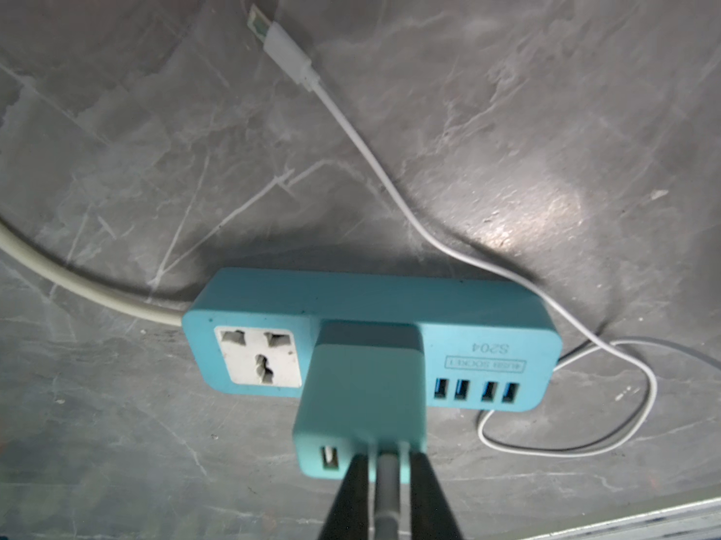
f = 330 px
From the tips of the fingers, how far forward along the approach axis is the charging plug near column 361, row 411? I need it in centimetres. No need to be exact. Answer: 1 cm or so.
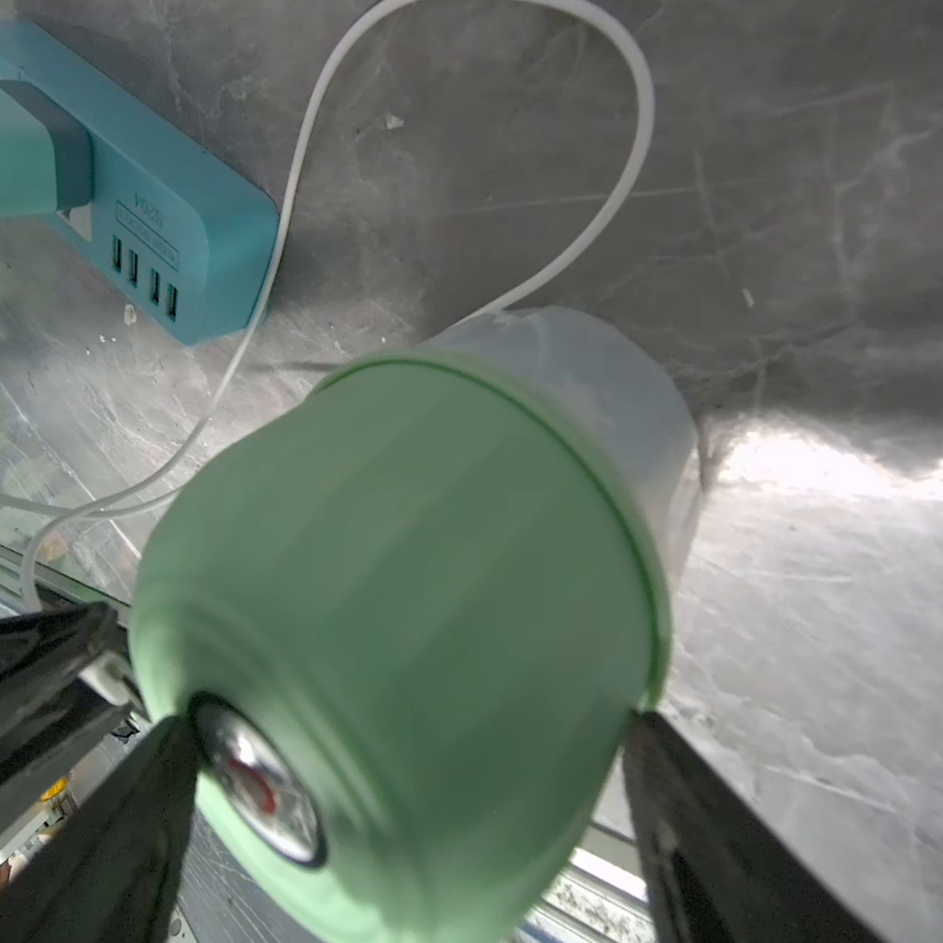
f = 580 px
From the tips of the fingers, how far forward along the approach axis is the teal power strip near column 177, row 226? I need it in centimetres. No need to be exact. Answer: 12 cm or so.
